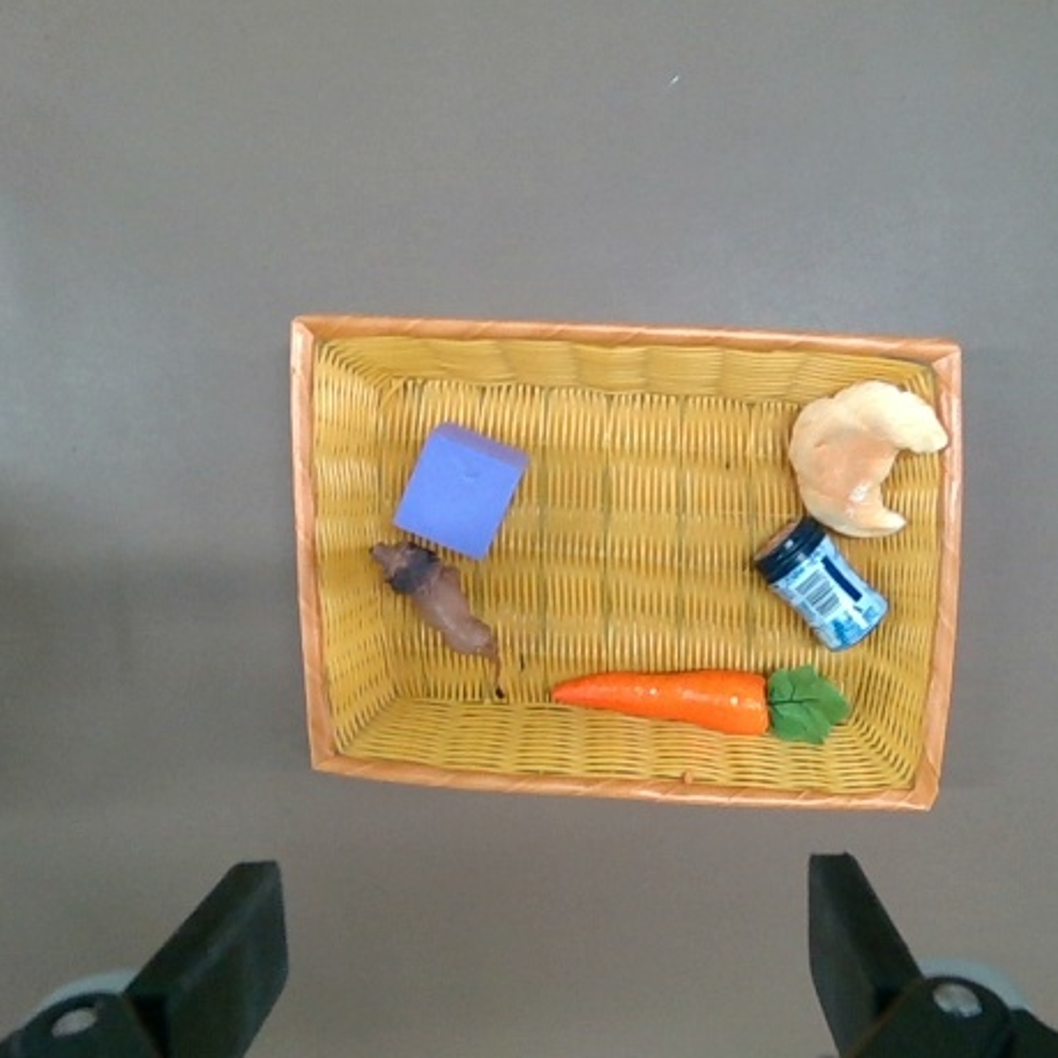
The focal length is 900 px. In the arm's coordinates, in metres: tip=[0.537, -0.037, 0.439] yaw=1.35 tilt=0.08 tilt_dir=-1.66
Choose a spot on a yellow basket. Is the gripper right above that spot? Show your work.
Yellow basket: pixel (628, 335)
Spot straight below the gripper: (637, 554)
Offset right in the image ≈ -0.002 m
Offset up in the image ≈ 0.134 m
Image right, in the arm's axes = (cos(yaw), sin(yaw)) = (cos(1.35), sin(1.35)) = (0.219, 0.976)
Image up, in the arm's axes = (-sin(yaw), cos(yaw)) = (-0.976, 0.219)
Move = offset right × image right + offset up × image up = -0.002 × (0.219, 0.976) + 0.134 × (-0.976, 0.219) = (-0.131, 0.027) m
Goal = tip + move = (0.537, -0.037) + (-0.131, 0.027) = (0.406, -0.010) m
Length of the move = √((-0.131)² + 0.027²) = 0.134 m
Lined up (within 0.02 m)? 0.134 ≥ 0.02, so no
